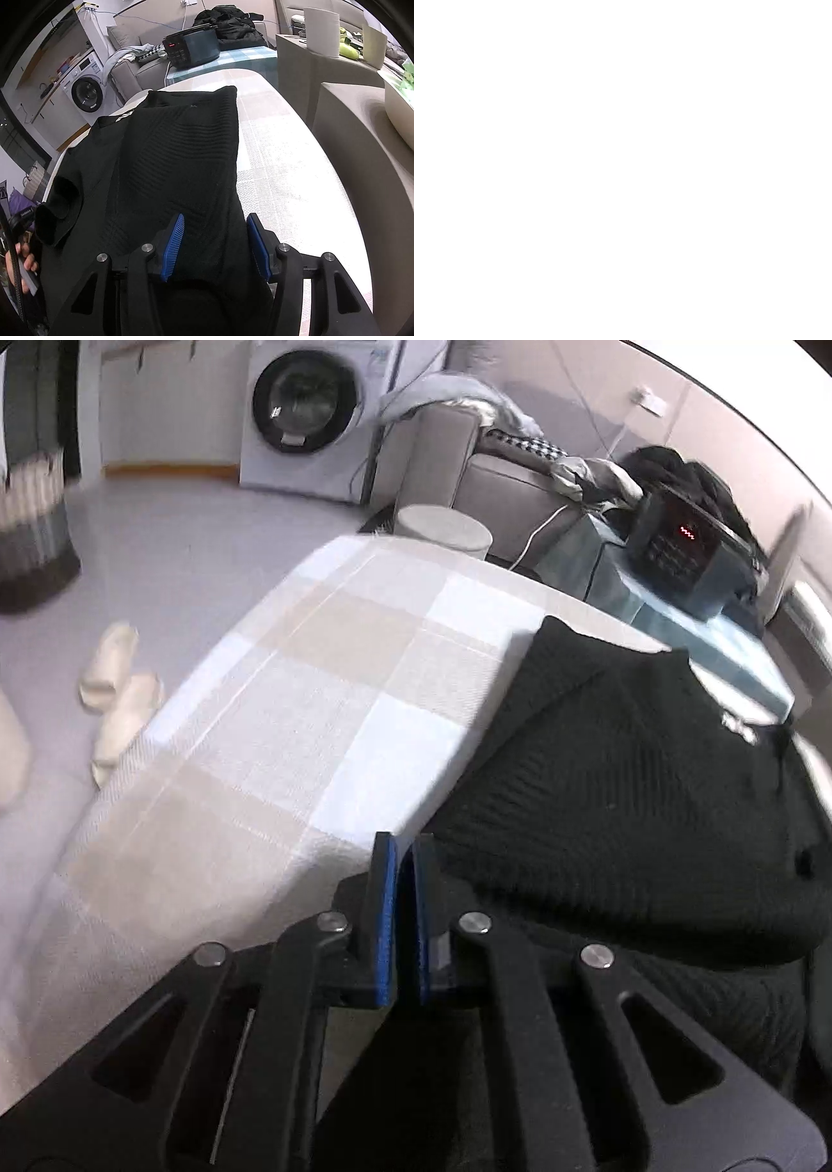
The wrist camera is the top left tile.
> how far the black sweater near column 181, row 165 from the surface at column 291, row 195
4.4 in.
> how far the surface at column 260, row 84 from the surface at column 120, row 117
12.8 in.
> how far the surface at column 329, row 90 from the surface at column 312, row 206
5.2 in.
> how far the surface at column 173, row 169 from the surface at column 274, row 266
5.1 in.
> Which one is farther, camera-wise: the surface at column 260, row 84 or the surface at column 291, row 195?
The surface at column 260, row 84.
